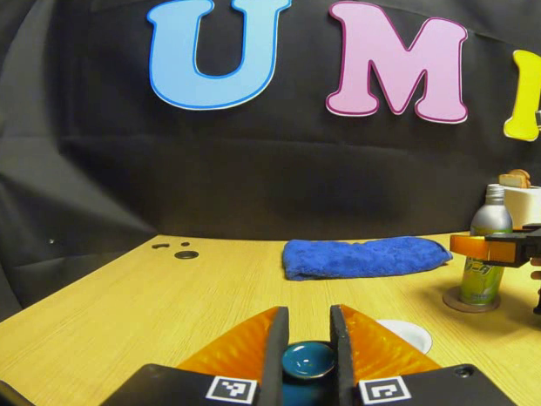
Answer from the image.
Query: What's the range from the camera to the spot at pixel [303, 242]?
Result: roughly 26.3 in
Query: Estimate the distance between the camera and the spot at pixel [217, 156].
Result: roughly 24.9 in
Query: Give the depth of the spot at pixel [321, 375] relative to the camera.
Result: roughly 3.7 in
Query: How far are the spot at pixel [217, 156] and the spot at pixel [303, 242] from each other?
Result: roughly 12.0 in
Query: How far would I have to move to get from the spot at pixel [395, 21] to the spot at pixel [165, 115] in a straight line?
Result: roughly 23.9 in
Query: Could you estimate how far the spot at pixel [165, 115] is from the camera?
Result: roughly 22.9 in
Query: Find which of the spot at pixel [483, 135] and the spot at pixel [395, 21] lies farther from the camera.
Result: the spot at pixel [483, 135]
Query: Are the camera and the spot at pixel [178, 168] more than 52 in apart?
Result: no
